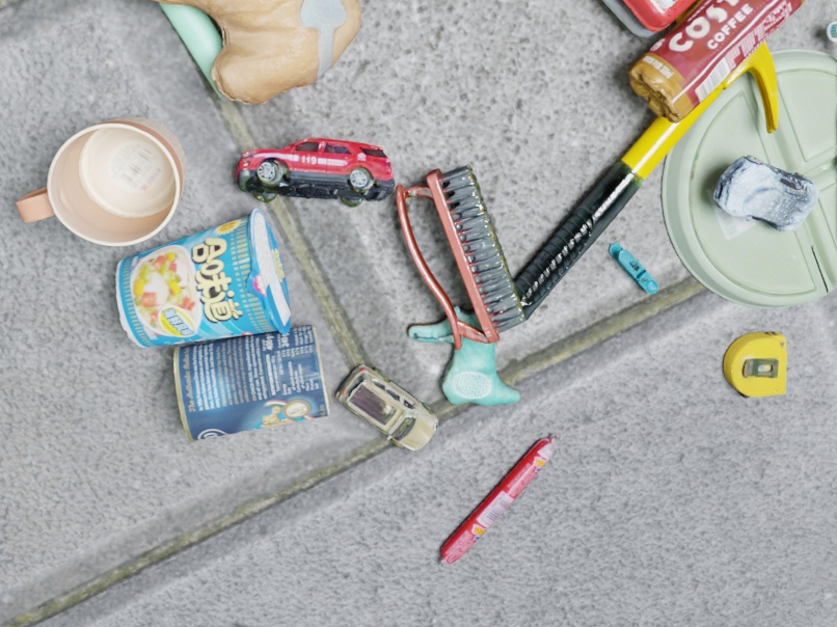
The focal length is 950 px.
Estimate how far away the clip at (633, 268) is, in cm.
81.9
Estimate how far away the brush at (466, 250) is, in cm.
75.6
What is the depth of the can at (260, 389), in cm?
74.6
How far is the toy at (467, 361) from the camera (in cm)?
80.2
